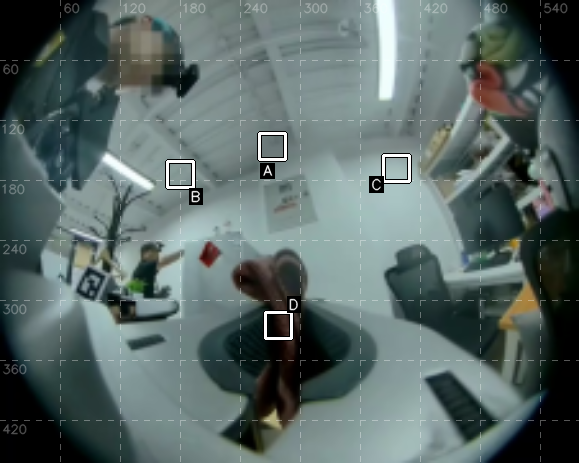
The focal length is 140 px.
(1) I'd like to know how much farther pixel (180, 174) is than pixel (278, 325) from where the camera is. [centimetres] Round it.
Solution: Pixel (180, 174) is farther by 167 cm.
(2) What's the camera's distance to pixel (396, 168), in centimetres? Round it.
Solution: Close to 140 cm.
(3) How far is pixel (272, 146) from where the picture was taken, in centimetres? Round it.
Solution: Approximately 171 cm.
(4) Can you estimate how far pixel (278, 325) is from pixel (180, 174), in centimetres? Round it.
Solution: It's about 263 cm.
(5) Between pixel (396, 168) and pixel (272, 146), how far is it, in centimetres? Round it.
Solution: It's about 169 cm.
